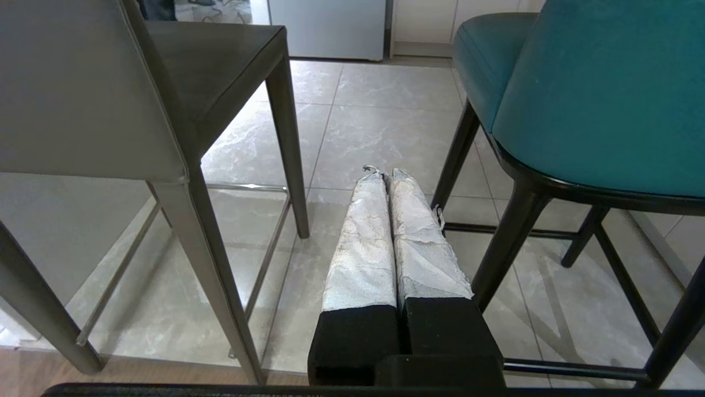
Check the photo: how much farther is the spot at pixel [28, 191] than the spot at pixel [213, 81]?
The gap is 279 millimetres.
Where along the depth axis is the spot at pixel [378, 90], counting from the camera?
1704 millimetres from the camera.
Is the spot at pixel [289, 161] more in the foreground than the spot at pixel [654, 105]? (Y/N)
N
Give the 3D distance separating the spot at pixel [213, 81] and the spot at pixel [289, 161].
Estimated: 364 millimetres.
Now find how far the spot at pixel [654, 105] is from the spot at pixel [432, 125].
My estimate is 1239 millimetres.
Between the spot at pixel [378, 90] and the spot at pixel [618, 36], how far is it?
Roughly 1521 millimetres.
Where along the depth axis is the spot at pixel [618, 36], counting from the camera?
That's 244 millimetres.
